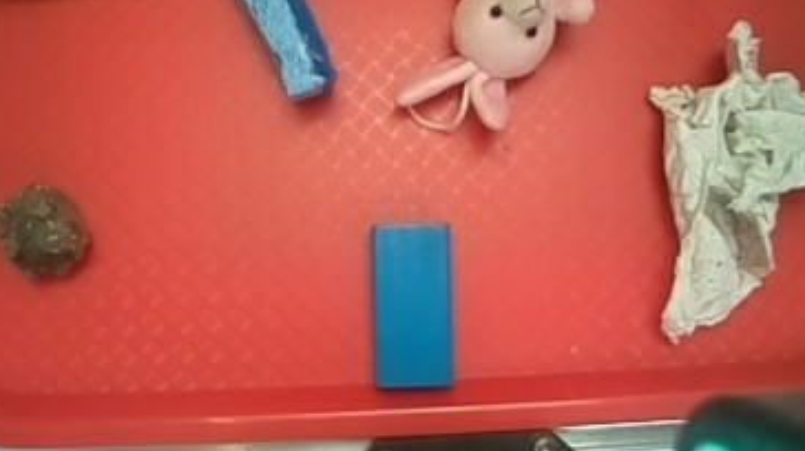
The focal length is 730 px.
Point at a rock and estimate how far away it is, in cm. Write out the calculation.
Pixel: (38, 228)
Endpoints: (17, 195), (70, 274)
Apparent span = sqrt((70 - 17)^2 + (274 - 195)^2) = 95 px
Actual span: about 3.6 cm
Distance = focal length * actual span / apparent span = 730 * 3.6 / 95 = 27.7 cm
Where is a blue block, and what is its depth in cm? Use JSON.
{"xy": [410, 306], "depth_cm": 26.8}
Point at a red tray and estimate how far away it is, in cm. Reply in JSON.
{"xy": [401, 394], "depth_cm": 27.2}
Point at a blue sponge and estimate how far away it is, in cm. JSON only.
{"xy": [277, 12], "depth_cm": 26.4}
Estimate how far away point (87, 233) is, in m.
0.278
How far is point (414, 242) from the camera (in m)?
0.270
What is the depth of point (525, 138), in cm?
28.4
